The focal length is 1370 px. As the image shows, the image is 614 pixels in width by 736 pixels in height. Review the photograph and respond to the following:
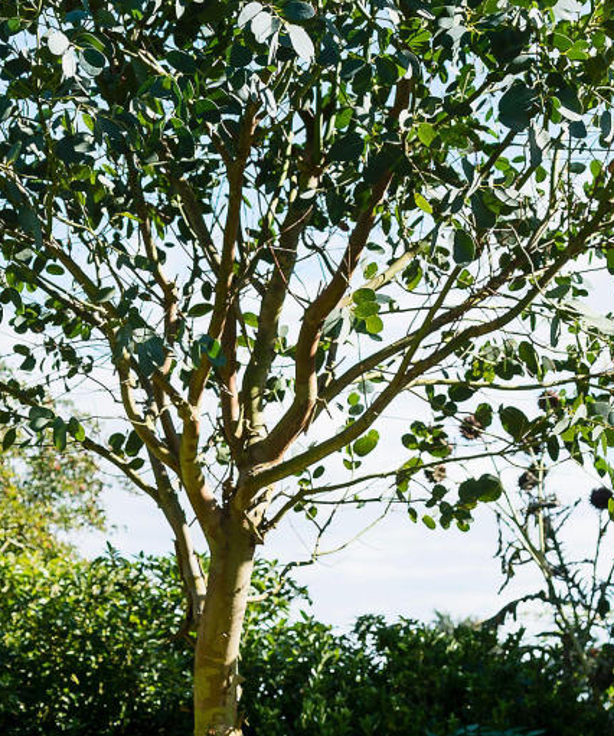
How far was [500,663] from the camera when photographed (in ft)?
22.7

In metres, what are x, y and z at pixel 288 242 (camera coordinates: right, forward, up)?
(-0.06, 4.54, 0.41)

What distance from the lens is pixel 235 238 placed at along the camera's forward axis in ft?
14.5

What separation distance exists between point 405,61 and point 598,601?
4588mm

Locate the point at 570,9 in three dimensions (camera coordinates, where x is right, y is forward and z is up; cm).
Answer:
(64, 341, 87)

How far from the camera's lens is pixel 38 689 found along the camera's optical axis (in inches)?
266

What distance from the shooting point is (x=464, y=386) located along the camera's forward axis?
4.90 m

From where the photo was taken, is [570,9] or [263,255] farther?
[263,255]

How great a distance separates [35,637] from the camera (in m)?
6.90

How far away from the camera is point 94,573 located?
7268mm

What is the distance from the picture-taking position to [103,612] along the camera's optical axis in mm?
6901

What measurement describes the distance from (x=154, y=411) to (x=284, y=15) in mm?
1480

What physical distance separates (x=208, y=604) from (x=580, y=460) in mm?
1388

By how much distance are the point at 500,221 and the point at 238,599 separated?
148 centimetres

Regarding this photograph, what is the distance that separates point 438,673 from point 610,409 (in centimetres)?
299

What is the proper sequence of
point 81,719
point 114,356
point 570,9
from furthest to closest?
1. point 81,719
2. point 114,356
3. point 570,9

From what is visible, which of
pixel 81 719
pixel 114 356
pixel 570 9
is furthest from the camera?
pixel 81 719

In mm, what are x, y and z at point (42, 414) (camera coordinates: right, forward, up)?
(-767, 3968, -135)

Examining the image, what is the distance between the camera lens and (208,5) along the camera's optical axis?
144 inches

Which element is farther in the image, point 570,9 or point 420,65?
point 420,65

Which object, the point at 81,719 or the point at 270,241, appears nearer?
the point at 270,241

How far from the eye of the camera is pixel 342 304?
443cm

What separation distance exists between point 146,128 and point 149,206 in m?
0.91
